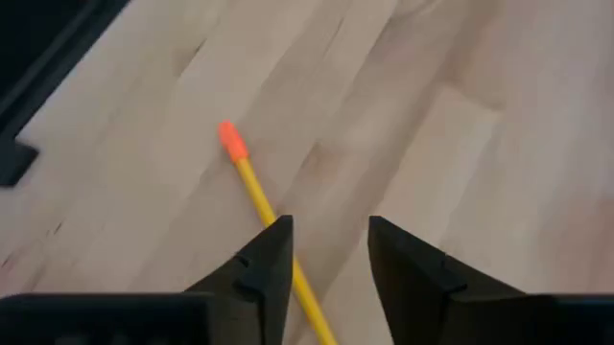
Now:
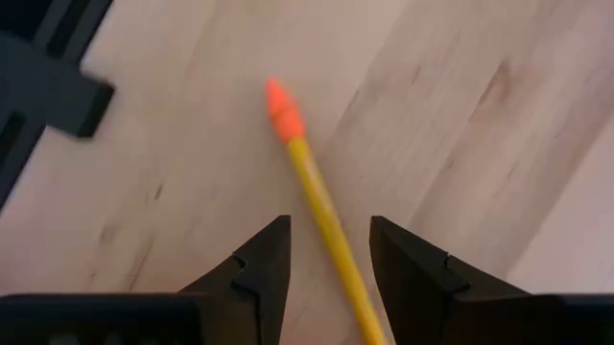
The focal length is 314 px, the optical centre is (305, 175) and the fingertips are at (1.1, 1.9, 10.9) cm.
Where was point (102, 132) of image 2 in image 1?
[22, 183]
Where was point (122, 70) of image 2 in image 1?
[47, 137]
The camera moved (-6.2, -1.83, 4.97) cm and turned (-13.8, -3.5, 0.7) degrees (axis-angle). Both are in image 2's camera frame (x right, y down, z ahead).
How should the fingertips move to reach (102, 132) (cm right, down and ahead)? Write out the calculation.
Match in image 1: (22, 183)
Lens distortion: small
With the camera's turn undone = (22, 183) rotated by (13.8, 3.5, -0.7) degrees = (49, 111)
Shift in x = 49 - 102 = -53 px
Pixels from centre = 49 - 305 = -256 px
Depth = (focal length × move right - pixels from centre × move ahead) / shift = (314 × (-6.2) - (-256) × 4.97) / (-53) = (-1946.8 - (-1272.32)) / (-53) = -674.48 / (-53) = 12.7 cm
Right of the camera = (x - centre x) × depth / focal length = (102 - 305) × 12.7 / 314 = -8.2 cm
Down from the camera = (y - centre y) × depth / focal length = (132 - 175) × 12.7 / 314 = -1.7 cm
Offset = (right, down, depth) - fingertips = (-8.2, -1.7, 12.7) - (1.1, 1.9, 10.9) = (-9.3, -3.6, 1.8) cm
Would closing now pinch that exact spot? no
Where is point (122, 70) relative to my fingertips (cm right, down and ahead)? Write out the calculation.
Match in image 1: (47, 137)
Lens distortion: small
With the camera's turn undone = (47, 137) rotated by (13.8, 3.5, -0.7) degrees = (63, 63)
Shift in x = 63 - 122 = -59 px
Pixels from centre = 63 - 305 = -242 px
Depth = (focal length × move right - pixels from centre × move ahead) / shift = (314 × (-6.2) - (-242) × 4.97) / (-59) = (-1946.8 - (-1202.74)) / (-59) = -744.06 / (-59) = 12.6 cm
Right of the camera = (x - centre x) × depth / focal length = (122 - 305) × 12.6 / 314 = -7.3 cm
Down from the camera = (y - centre y) × depth / focal length = (70 - 175) × 12.6 / 314 = -4.2 cm
Offset = (right, down, depth) - fingertips = (-7.3, -4.2, 12.6) - (1.1, 1.9, 10.9) = (-8.4, -6.1, 1.7) cm
Would closing now pinch that exact spot? no
